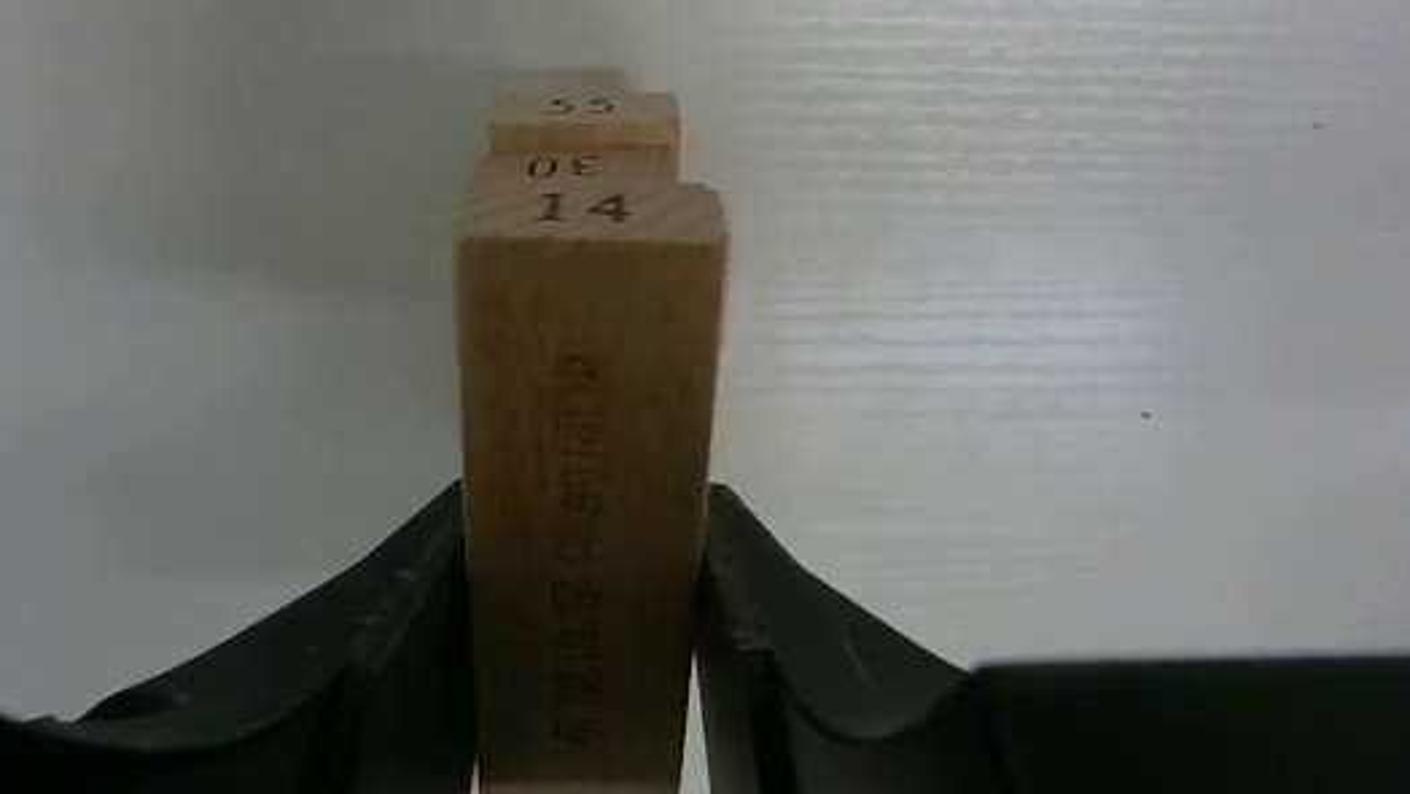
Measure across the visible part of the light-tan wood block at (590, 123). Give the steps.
Actual size ≈ 2.3 cm
Opposite edges: (493, 118), (679, 129)
Apparent size = √((679 − 493)² + (129 − 118)²) = 186 px
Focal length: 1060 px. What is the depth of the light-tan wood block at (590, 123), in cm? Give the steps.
Distance from the camera = focal length × actual size / apparent size = 1060 × 2.3 / 186 = 13.1 cm
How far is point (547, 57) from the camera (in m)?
0.155
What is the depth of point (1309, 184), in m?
0.165
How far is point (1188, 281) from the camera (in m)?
0.173
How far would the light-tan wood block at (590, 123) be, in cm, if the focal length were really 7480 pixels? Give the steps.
Distance from the camera = focal length × actual size / apparent size = 7480 × 2.3 / 186 = 92.5 cm
